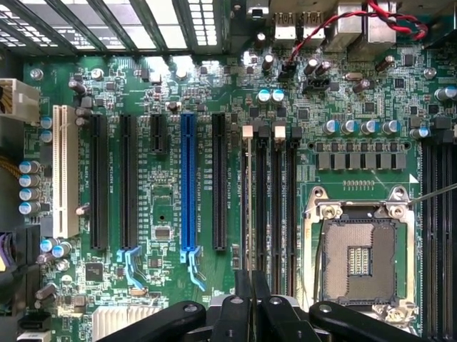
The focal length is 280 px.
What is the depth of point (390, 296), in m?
0.190
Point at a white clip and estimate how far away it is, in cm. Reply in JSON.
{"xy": [248, 131], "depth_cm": 17.4}
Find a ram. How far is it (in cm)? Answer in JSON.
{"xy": [249, 213], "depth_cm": 18.7}
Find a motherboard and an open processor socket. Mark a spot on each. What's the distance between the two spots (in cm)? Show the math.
Motherboard: at (164, 213), depth ~ 19.3 cm
Open processor socket: at (357, 249), depth ~ 19.1 cm
Gap across the image ~ 13.4 cm
Depth gap = 19.3 - 19.1 = 0.2 cm
Distance = sqrt(gap across the image**2 + depth gap**2) = sqrt(13.4**2 + 0.2**2) = 13.4 cm
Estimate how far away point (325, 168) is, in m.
0.189
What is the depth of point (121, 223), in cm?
19.0
